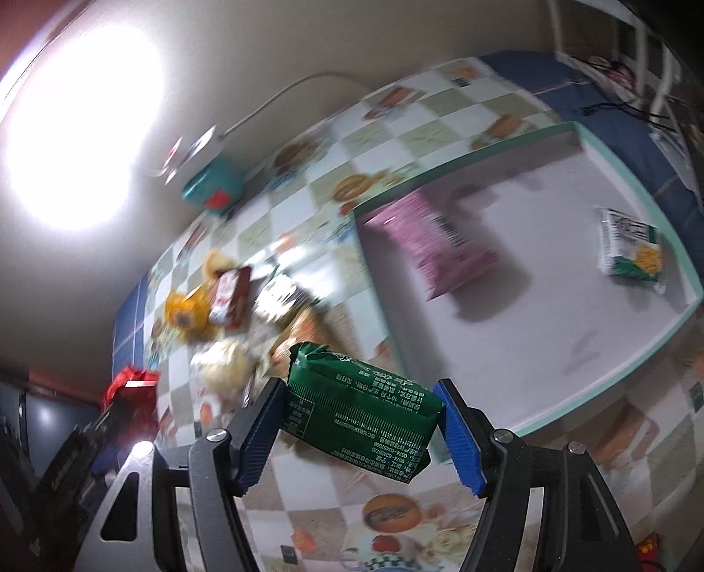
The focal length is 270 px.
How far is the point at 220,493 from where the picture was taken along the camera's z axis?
4.8 centimetres

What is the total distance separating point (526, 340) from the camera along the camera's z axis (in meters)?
0.177

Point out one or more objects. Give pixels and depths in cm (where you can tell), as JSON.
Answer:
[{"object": "green snack packet", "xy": [358, 416], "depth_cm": 10.0}, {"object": "pink packet", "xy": [435, 247], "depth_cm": 19.0}, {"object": "small green-and-white packet", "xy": [631, 249]}]

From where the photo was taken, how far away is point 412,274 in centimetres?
23.2

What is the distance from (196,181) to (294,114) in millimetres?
193

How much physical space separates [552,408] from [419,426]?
0.455 feet

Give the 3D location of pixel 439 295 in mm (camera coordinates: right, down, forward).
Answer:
(63, -11, 200)

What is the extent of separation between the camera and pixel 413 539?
0.526 ft

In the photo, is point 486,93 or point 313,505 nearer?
point 313,505

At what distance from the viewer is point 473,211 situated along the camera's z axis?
22.4 centimetres

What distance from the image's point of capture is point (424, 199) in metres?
0.209

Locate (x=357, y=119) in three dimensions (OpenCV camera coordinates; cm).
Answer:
(0.1, -28.8, 33.5)

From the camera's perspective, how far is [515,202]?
0.208 metres

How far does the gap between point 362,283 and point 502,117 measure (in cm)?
27.8

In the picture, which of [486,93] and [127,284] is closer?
[486,93]

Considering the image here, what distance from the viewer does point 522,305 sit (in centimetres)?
18.5

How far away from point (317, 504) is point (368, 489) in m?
0.057

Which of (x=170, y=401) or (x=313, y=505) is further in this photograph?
(x=170, y=401)
